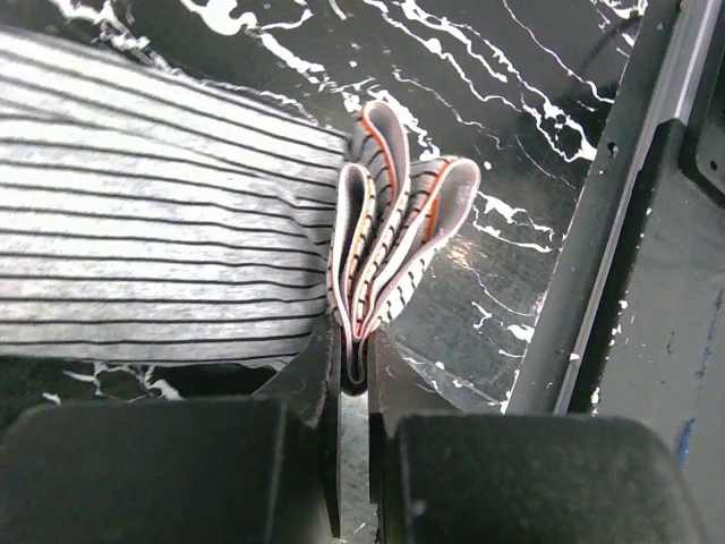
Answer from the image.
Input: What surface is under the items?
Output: It is a glossy black surface with white marble-like veins.
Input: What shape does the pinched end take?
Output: It is gathered into several looped folds that fan out above the pinch.
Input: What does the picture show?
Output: Two dark gripper fingers are pinching the bunched end of a grey fabric item with black stripes, over a dark marbled surface.
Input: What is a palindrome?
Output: It is a word or phrase that reads the same forwards and backwards.
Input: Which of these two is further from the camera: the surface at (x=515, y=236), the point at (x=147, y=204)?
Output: The surface at (x=515, y=236) is farther.
